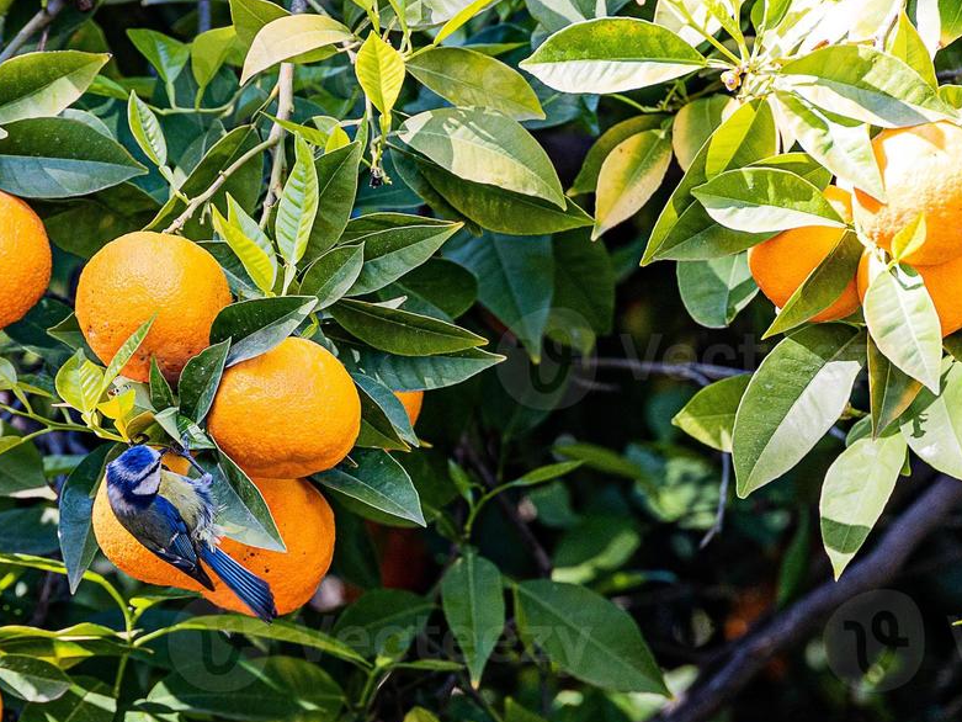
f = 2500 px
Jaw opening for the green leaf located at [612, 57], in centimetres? 3.7 centimetres.
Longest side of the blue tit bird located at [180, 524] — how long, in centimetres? 10.3 centimetres.
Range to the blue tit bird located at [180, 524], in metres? 1.146 metres.
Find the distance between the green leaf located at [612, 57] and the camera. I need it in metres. 1.261 metres.
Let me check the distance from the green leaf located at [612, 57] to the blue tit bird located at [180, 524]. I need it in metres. 0.334 metres.
